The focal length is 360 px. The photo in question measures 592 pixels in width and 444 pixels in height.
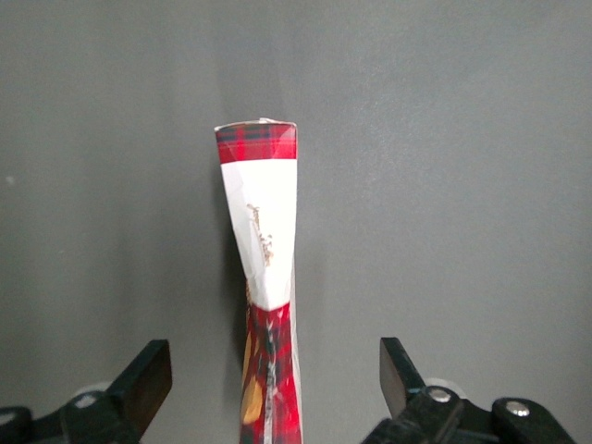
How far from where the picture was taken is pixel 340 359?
0.30 metres

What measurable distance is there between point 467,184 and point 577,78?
115mm

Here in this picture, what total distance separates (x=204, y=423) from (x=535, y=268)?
304mm

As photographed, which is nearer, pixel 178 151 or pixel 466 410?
pixel 466 410

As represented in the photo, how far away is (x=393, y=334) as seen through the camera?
296 mm

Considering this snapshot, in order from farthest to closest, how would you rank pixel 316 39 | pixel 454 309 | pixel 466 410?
pixel 454 309 → pixel 316 39 → pixel 466 410

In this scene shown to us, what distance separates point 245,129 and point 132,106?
0.15m

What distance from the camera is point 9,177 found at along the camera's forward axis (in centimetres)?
27.9

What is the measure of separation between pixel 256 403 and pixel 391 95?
0.765ft

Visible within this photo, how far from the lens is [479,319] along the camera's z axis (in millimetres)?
296

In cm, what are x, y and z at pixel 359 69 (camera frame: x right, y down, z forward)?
(4.7, -12.0, 27.4)

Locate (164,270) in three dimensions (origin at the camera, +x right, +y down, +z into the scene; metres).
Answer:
(-0.108, 0.035, 0.289)

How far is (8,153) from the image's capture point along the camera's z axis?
0.28 m

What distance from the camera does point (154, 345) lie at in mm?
139

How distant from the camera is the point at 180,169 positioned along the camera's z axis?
11.04 inches

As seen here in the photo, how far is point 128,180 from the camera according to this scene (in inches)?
11.05

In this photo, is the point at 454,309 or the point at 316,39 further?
the point at 454,309

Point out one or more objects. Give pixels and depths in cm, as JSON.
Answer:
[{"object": "red cookie box", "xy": [262, 277], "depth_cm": 17.9}]
